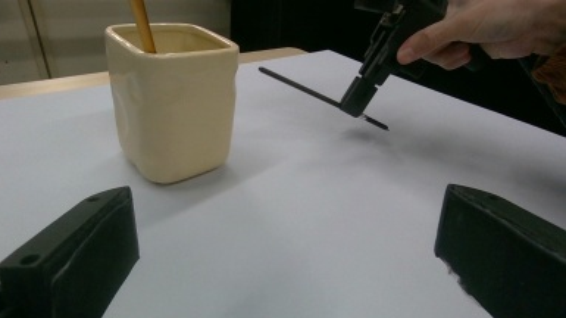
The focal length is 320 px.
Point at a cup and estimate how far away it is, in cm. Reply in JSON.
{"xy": [172, 84], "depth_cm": 21.4}
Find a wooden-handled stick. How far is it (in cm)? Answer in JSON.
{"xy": [149, 43], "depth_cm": 20.1}
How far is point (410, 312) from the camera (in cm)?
20.3
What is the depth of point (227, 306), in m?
0.191
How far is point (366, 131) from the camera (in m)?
0.402
